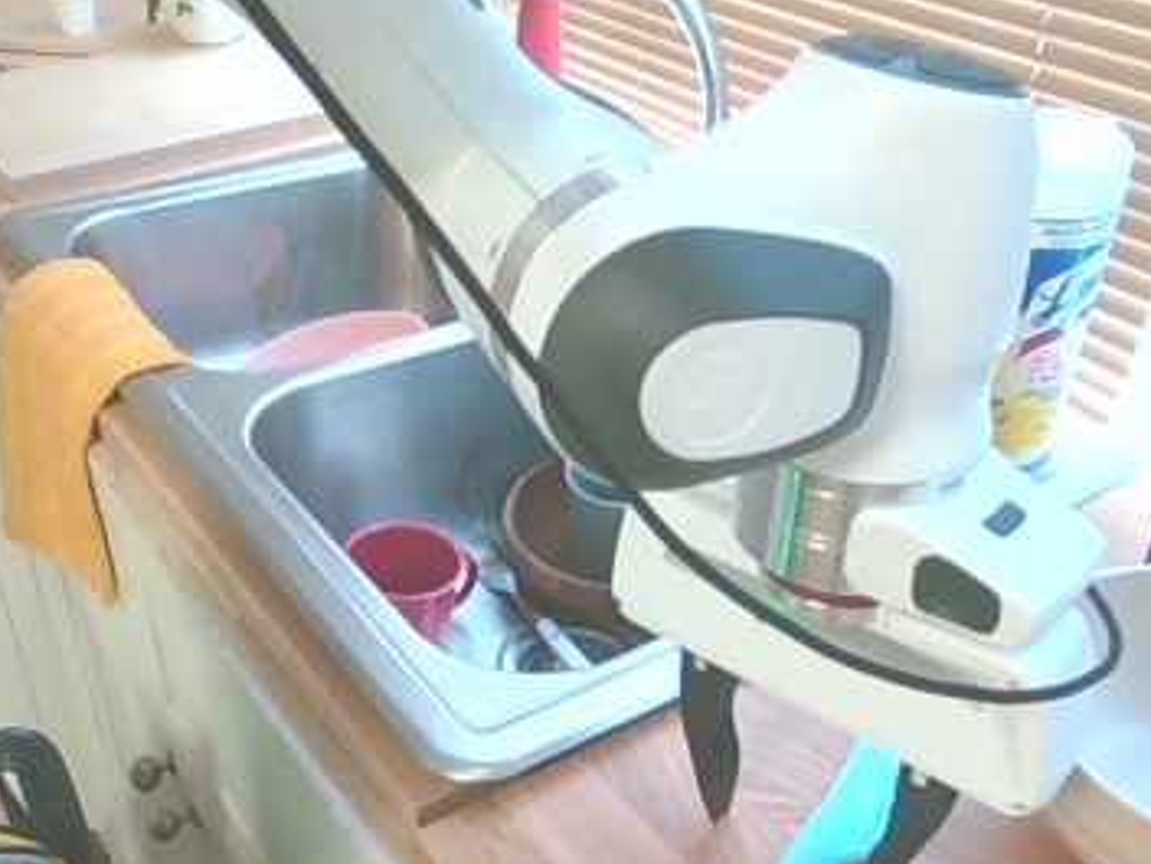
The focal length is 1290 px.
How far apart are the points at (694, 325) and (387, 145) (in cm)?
14.3
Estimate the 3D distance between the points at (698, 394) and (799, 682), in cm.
18.3
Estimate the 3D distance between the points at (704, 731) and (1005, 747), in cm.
14.9
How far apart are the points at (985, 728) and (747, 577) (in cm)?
10.6
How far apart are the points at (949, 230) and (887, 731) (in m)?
0.20
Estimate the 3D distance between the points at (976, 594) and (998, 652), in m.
0.03
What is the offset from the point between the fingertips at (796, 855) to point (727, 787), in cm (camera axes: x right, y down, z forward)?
-2.8, -2.8, 1.7
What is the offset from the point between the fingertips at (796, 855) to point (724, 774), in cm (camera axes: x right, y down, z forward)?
-3.1, -3.5, 0.8
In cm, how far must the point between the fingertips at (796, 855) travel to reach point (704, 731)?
7.2
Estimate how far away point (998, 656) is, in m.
0.43
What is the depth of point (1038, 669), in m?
0.43
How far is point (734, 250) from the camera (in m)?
0.36
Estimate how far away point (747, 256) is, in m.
0.36
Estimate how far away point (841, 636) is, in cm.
49.2
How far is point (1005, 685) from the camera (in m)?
0.44
